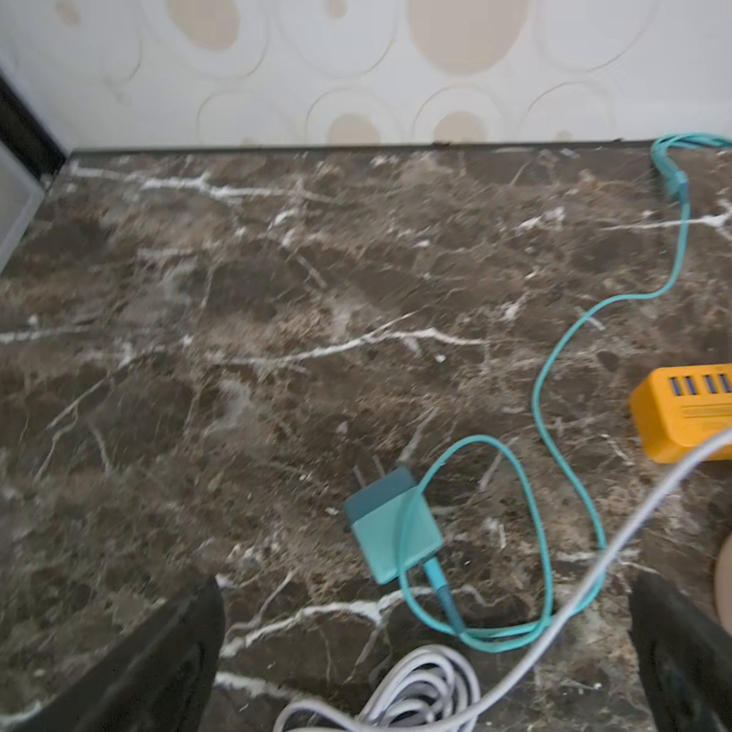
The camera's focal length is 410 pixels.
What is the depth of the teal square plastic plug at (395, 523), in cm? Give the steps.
Physical size ~ 4.1 cm
Opposite edges: (358, 542), (428, 508)
Size in pixels = sqrt((428 - 358)**2 + (542 - 508)**2) = 78 px
Distance = focal length * physical size / size in pixels = 410 * 4.1 / 78 = 21.6 cm
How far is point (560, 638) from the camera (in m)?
0.22
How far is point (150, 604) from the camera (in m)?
0.23
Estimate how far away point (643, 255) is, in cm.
34.1
